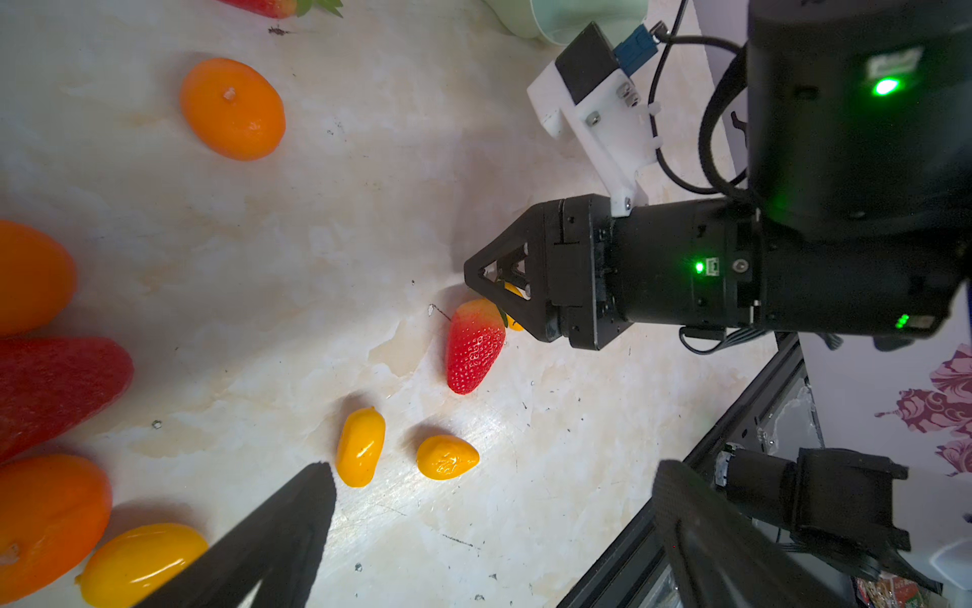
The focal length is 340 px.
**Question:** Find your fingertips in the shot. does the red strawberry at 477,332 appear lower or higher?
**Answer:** Higher.

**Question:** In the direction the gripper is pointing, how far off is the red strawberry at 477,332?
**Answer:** Around 0.122 metres.

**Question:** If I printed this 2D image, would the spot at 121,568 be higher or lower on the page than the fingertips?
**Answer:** Lower.

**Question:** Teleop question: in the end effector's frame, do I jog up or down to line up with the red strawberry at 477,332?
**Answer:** Down.

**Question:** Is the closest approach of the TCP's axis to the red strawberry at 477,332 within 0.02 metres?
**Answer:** No.

